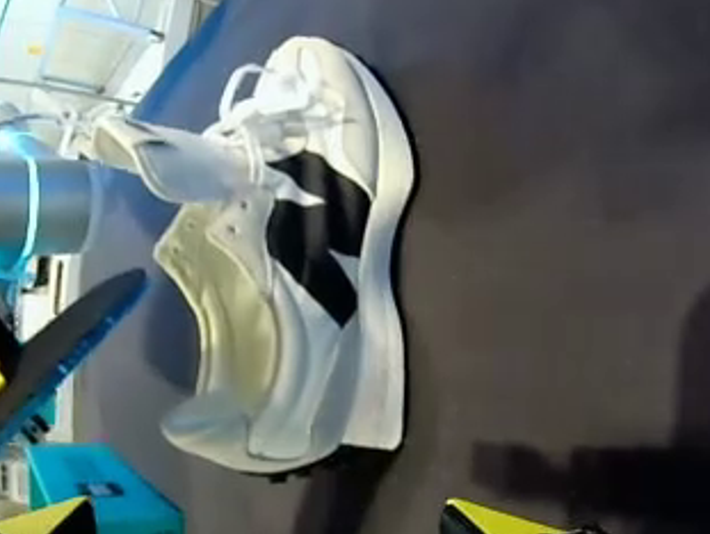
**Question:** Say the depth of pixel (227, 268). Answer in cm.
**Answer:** about 28.5 centimetres

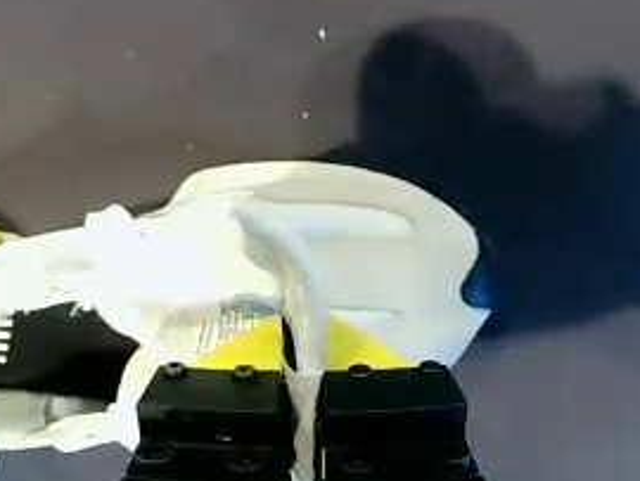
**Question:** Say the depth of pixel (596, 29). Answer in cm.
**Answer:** about 17.0 centimetres

